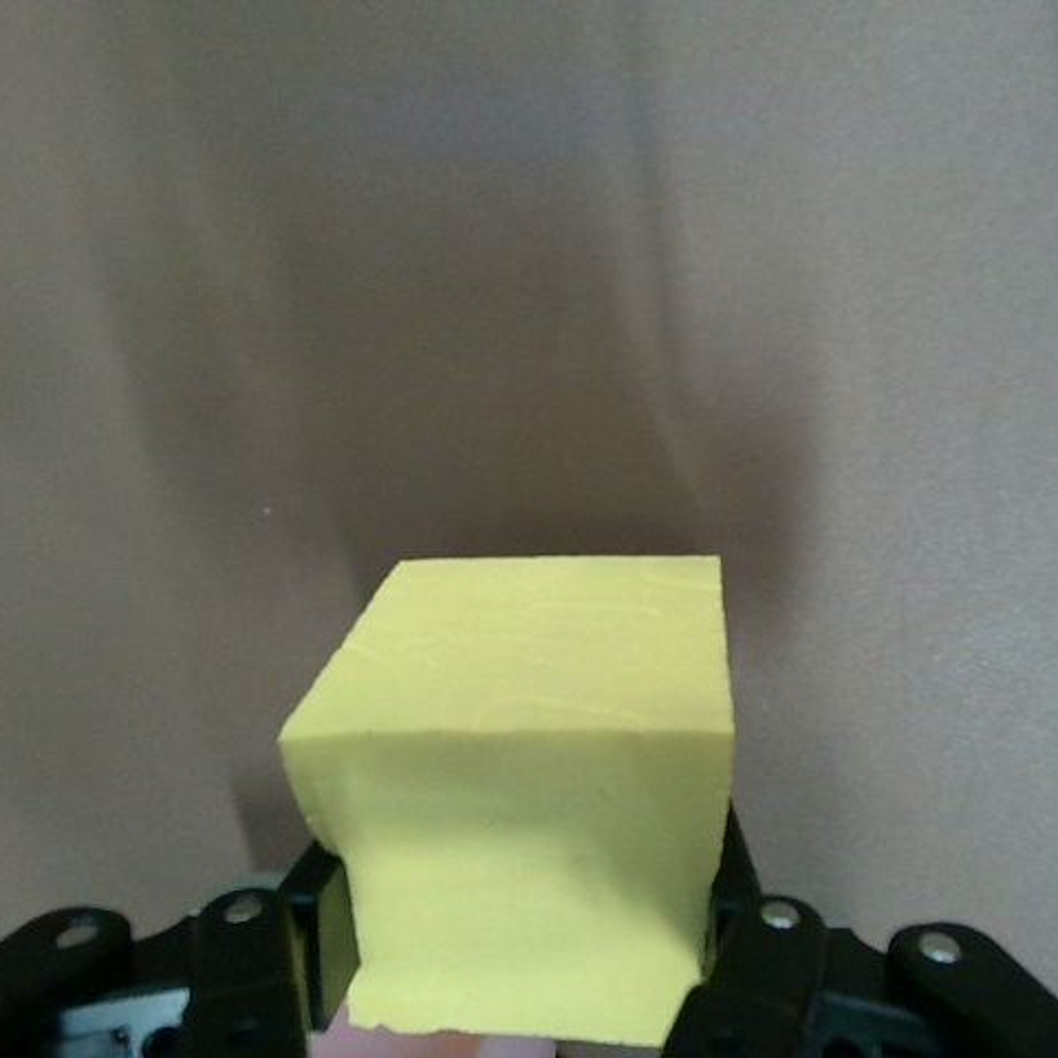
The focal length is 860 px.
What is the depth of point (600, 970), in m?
0.133
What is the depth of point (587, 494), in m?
0.178
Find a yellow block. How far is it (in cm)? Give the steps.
Position in the image: (510, 748)
Edge pixels: (301, 804), (726, 799)
Span in pixels = sqrt((726 - 301)^2 + (804 - 799)^2) = 425 px
Real span: about 6.2 cm
Depth = focal length * real span / span in pixels = 860 * 6.2 / 425 = 12.5 cm
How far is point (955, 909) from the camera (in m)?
0.191
